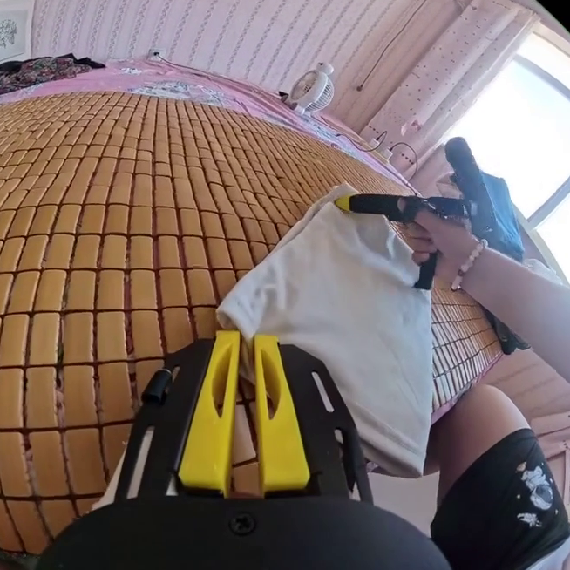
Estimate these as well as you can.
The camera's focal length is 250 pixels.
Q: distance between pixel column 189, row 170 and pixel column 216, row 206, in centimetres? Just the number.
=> 9.2
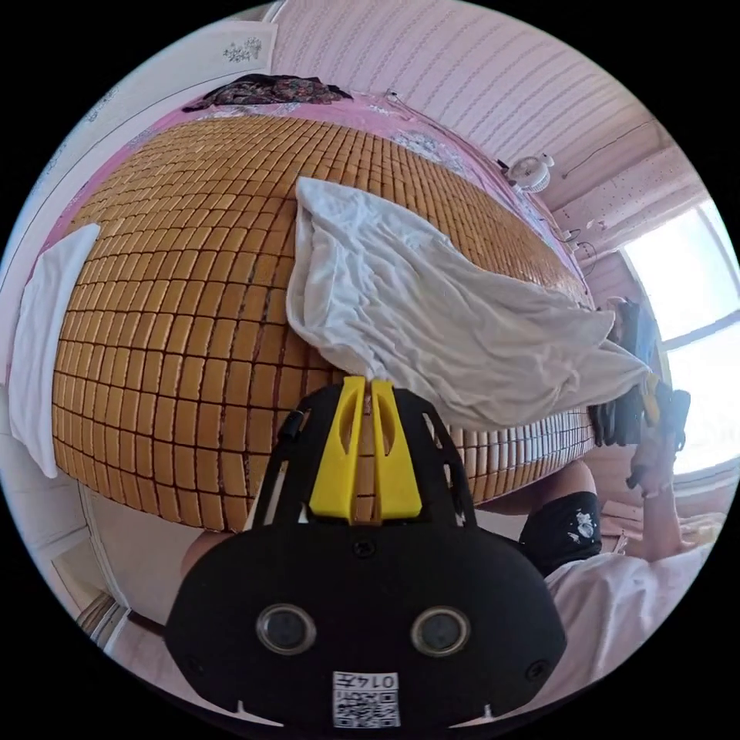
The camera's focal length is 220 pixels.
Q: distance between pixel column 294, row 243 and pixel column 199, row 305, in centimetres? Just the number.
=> 14.4
